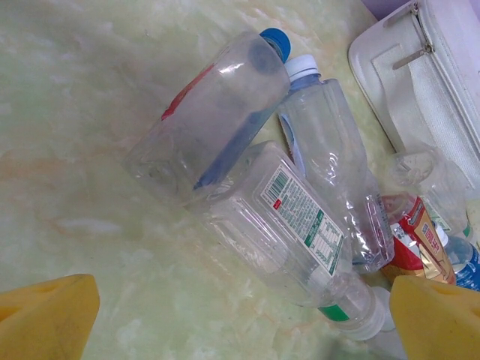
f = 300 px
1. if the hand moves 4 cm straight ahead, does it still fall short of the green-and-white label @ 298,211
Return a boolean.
true
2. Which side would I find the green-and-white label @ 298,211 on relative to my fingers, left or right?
Confirmed: right.
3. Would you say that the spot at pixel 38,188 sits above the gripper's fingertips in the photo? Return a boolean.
True.
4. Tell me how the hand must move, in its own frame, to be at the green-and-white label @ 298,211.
You'd move 3.1 cm right, 2.6 cm down and 7.0 cm forward.
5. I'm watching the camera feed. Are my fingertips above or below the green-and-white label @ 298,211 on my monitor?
In the picture, the fingertips are below the green-and-white label @ 298,211.
